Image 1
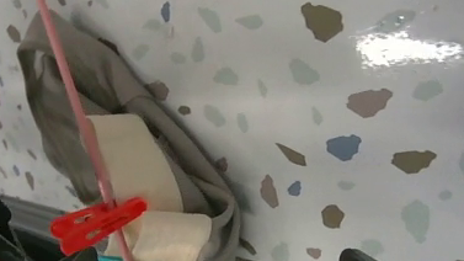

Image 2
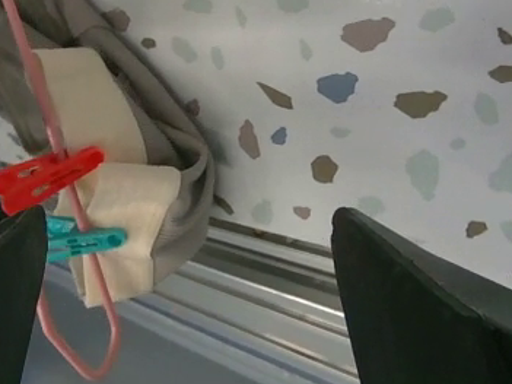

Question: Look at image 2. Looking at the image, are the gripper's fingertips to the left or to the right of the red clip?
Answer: Right.

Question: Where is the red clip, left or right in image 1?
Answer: Left.

